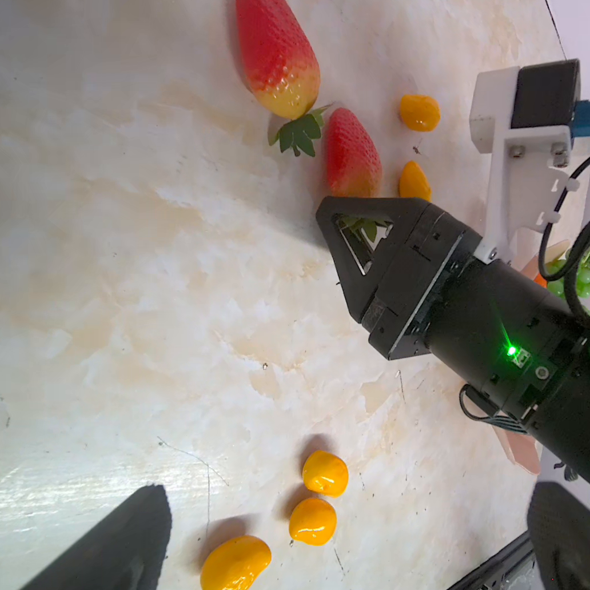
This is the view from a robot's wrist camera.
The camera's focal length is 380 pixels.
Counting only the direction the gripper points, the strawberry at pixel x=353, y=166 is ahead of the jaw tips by 176 mm.
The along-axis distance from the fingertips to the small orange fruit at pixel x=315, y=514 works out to 101 mm.
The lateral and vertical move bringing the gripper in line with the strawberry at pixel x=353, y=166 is 6 mm to the right and 47 mm up.
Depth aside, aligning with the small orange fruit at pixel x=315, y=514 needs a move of 19 mm to the left and 147 mm down.
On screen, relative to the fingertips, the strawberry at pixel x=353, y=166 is higher.
